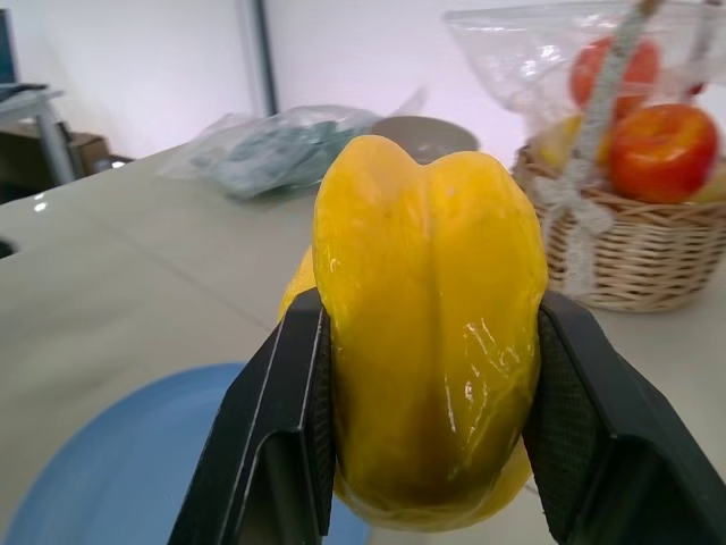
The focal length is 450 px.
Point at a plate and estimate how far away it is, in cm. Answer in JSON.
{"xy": [111, 488], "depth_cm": 26.9}
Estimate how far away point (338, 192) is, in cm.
8.2
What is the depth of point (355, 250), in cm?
7.4
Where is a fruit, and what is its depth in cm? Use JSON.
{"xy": [664, 148], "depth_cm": 31.8}
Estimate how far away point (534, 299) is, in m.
0.074
